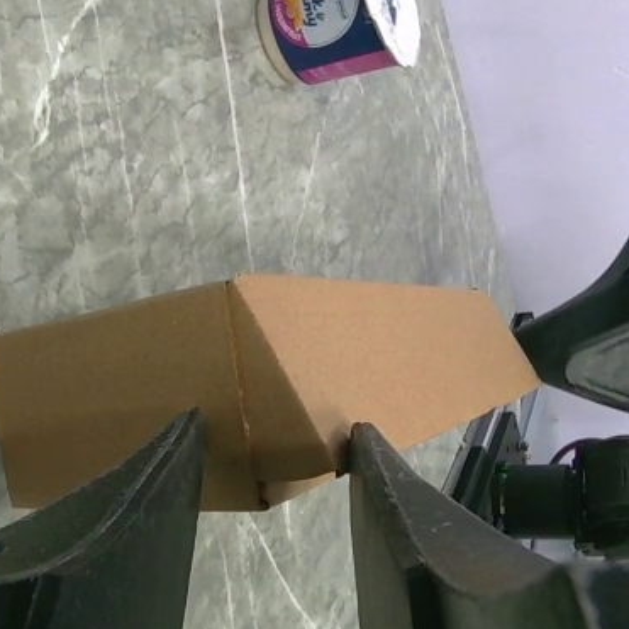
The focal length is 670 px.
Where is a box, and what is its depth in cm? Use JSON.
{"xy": [287, 360], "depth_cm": 14.7}
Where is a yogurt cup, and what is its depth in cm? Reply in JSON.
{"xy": [339, 16], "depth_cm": 31.1}
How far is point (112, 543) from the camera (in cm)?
8.0
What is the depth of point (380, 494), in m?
0.100
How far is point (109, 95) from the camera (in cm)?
24.5
